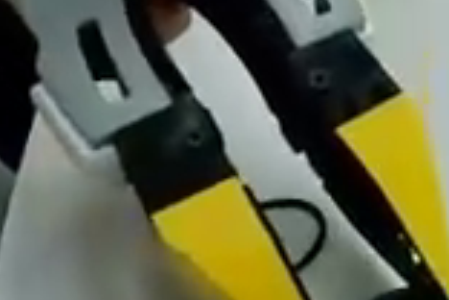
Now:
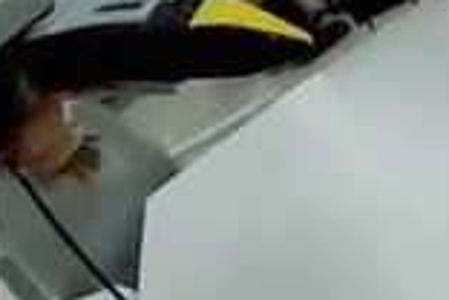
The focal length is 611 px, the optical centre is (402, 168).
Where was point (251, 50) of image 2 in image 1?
moved
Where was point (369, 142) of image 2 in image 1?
hidden
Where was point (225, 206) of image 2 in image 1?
hidden
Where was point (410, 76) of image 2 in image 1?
out of view
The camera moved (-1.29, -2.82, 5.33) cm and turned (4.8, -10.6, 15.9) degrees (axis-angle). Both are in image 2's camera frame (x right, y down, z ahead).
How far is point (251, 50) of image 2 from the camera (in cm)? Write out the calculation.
Match in image 1: it moved, so can't triangulate
Depth ≈ 20.6 cm
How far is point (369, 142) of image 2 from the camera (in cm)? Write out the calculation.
Match in image 1: hidden, so can't triangulate
Depth ≈ 34.1 cm
